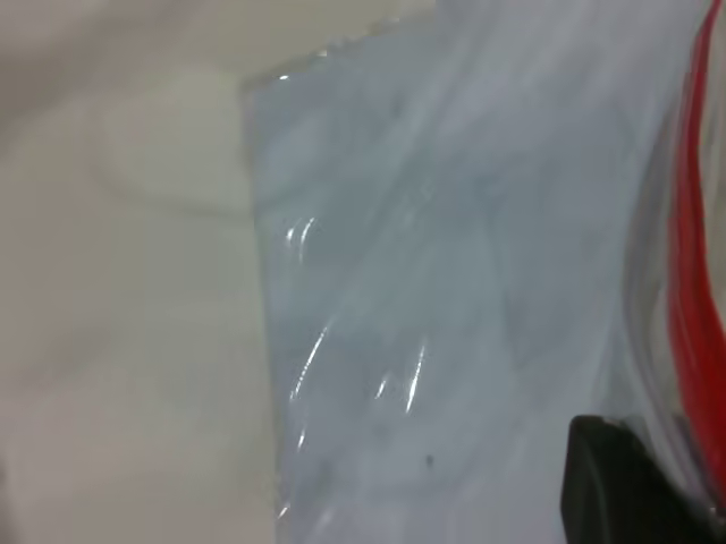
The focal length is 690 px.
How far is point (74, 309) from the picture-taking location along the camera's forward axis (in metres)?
0.37

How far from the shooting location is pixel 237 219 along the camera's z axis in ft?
1.14

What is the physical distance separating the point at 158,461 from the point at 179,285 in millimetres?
86

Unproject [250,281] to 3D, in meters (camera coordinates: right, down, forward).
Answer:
(-0.052, 0.002, 0.334)

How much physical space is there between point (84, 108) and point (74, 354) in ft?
0.51

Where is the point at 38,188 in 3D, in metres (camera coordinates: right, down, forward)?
(-0.188, -0.053, 0.412)

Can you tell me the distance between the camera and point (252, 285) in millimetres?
333

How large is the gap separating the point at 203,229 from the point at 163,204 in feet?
0.10

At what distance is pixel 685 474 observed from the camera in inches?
4.76

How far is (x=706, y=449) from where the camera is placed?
0.375 feet

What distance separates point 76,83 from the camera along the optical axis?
1.406 feet

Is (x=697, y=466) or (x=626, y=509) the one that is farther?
(x=697, y=466)

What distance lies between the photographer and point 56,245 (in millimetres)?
389

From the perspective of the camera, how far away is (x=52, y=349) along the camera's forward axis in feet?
1.20

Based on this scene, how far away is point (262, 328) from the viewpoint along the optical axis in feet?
1.06

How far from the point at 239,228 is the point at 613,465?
26.6 cm

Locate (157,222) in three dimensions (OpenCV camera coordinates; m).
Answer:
(-0.105, -0.029, 0.363)

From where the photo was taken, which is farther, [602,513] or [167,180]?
[167,180]

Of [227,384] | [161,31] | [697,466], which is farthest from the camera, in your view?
[161,31]

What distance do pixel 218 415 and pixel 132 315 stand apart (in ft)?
0.25

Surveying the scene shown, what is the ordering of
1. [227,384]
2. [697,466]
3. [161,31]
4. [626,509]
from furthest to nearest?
1. [161,31]
2. [227,384]
3. [697,466]
4. [626,509]

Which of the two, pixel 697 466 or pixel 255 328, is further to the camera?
pixel 255 328

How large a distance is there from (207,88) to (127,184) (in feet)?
0.22
